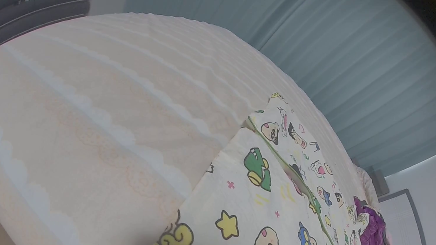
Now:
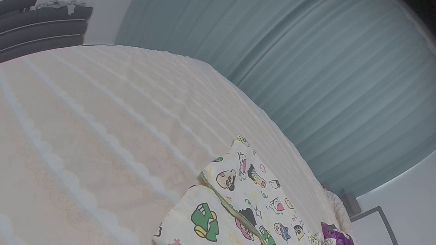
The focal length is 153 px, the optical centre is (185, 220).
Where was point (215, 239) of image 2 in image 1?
[270, 189]
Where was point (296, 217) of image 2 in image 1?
[335, 184]
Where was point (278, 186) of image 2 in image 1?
[317, 149]
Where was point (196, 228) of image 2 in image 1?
[249, 174]
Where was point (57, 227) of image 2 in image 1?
[86, 166]
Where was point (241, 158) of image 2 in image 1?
[282, 112]
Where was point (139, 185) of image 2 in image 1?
[182, 125]
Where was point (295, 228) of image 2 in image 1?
[336, 195]
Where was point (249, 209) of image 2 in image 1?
[295, 165]
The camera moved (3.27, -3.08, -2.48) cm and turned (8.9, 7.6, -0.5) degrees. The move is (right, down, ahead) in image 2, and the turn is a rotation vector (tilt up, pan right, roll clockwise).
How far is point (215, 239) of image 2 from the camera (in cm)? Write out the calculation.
Same point in image 1: (270, 189)
Lens distortion: too large to triangulate
Depth ≈ 19.0 cm
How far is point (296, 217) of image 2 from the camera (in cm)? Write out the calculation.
Same point in image 1: (335, 184)
Lens distortion: too large to triangulate
Depth ≈ 36.1 cm
